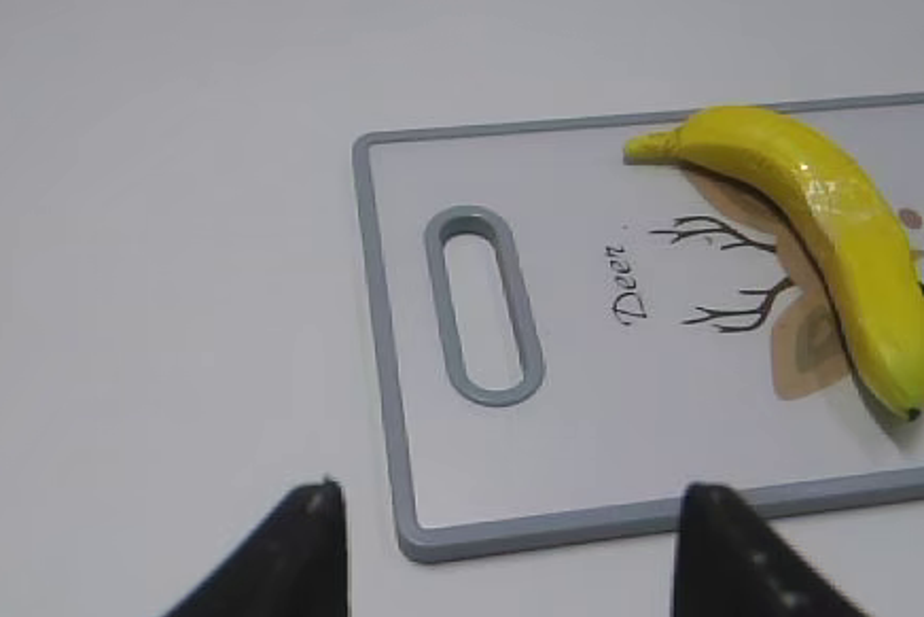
estimated depth of the board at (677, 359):
42.7 centimeters.
remaining stroke from the jaw tips to the handle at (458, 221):
35.5 centimeters.
left or right from the fingertips to the board:
Right.
